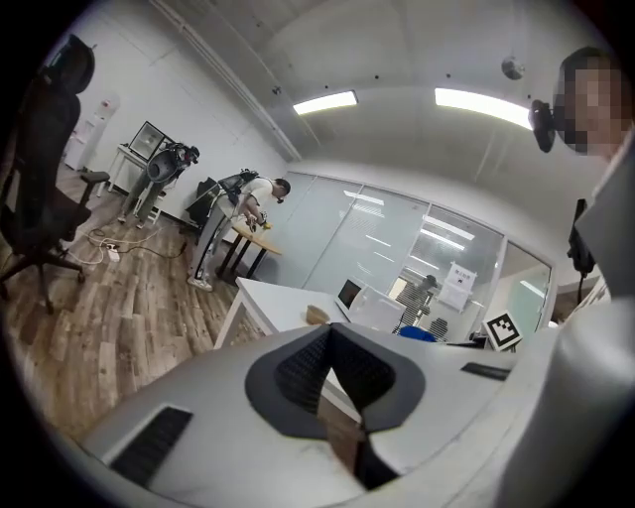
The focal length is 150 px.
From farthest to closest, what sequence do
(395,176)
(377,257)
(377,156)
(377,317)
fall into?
(377,156) → (395,176) → (377,257) → (377,317)

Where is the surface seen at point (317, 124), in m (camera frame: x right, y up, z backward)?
(-0.171, 2.773, -2.754)

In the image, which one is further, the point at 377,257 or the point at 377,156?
the point at 377,156

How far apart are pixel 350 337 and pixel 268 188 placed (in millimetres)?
1651

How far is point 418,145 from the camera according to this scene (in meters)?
2.092

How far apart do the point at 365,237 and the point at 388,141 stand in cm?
207.4

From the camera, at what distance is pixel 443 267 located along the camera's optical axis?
1457 mm

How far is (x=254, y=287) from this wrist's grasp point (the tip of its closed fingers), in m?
0.606

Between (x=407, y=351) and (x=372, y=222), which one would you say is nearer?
(x=407, y=351)

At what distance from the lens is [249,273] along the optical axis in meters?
2.105

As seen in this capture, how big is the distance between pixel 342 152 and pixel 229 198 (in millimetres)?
2510

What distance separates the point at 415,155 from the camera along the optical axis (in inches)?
81.20

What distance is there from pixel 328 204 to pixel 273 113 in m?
2.571

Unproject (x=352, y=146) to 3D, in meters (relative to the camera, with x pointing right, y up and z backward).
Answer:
(0.564, 2.152, -2.742)

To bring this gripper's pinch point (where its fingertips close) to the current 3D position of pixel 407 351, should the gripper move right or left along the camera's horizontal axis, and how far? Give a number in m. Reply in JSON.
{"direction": "right", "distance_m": 0.033}

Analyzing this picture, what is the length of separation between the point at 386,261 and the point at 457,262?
86.0 cm

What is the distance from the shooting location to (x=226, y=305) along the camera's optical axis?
1.416 metres

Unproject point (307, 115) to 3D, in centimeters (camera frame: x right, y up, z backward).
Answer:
(-40.3, 290.0, -259.0)

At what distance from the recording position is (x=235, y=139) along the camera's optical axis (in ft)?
7.869

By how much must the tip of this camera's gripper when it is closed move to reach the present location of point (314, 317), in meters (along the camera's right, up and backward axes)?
(-0.057, -0.237, -0.485)

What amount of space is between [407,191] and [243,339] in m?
2.653

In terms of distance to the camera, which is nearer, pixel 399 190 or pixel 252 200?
pixel 252 200

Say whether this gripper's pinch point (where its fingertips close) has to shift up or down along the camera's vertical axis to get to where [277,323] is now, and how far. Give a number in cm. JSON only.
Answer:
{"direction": "down", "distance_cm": 19.4}

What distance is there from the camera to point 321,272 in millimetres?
2093

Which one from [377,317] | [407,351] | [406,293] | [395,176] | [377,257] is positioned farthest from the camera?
[395,176]

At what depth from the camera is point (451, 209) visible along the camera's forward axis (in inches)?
61.66

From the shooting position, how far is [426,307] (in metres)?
1.412
